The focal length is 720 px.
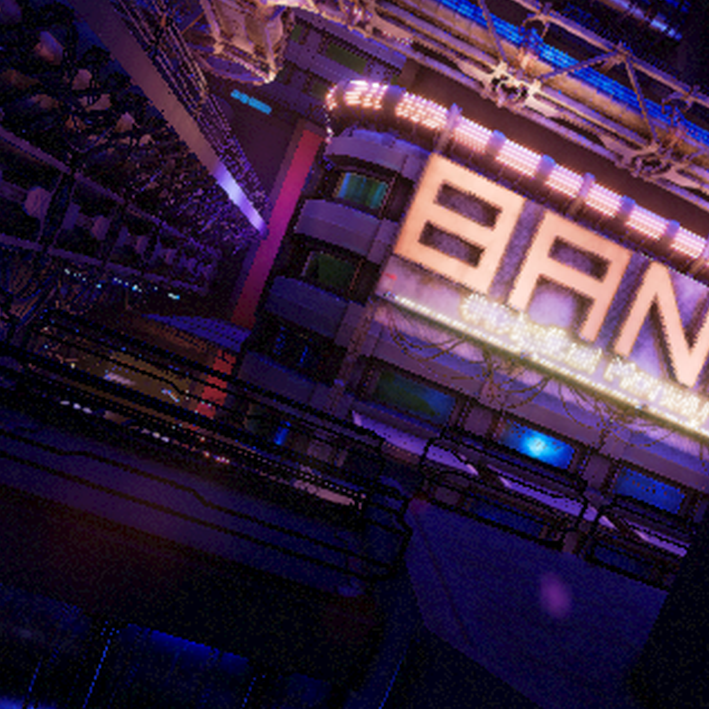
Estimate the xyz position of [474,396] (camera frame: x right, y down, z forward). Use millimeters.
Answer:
(4384, 1547, 25376)

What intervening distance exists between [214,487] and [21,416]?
99.7 inches

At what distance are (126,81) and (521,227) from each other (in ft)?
41.1

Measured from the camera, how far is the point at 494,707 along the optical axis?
4.83m

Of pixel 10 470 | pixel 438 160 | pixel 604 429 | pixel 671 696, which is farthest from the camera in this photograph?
pixel 604 429

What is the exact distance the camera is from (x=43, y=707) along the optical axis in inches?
275

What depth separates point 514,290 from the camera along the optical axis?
2352cm

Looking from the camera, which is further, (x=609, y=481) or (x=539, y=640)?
(x=609, y=481)

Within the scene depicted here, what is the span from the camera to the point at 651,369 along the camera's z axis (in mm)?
24390

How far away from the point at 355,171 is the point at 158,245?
33.3 ft

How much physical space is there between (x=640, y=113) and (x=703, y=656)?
1924cm

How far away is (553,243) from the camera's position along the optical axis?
23.5 m

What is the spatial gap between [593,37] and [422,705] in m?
20.7

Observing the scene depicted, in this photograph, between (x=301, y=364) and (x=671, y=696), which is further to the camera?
(x=301, y=364)

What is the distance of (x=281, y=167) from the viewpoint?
48309 millimetres

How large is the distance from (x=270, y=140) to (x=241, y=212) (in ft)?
53.5

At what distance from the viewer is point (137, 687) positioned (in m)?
6.94

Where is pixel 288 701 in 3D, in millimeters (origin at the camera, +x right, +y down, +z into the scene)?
(-653, 3514, 7067)

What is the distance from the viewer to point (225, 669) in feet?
23.3

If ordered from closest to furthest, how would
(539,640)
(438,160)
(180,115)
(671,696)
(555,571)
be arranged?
(671,696)
(539,640)
(555,571)
(180,115)
(438,160)

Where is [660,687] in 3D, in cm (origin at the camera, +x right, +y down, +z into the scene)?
(268, 292, 569)

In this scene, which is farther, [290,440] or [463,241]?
[290,440]

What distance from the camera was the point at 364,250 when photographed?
2511cm
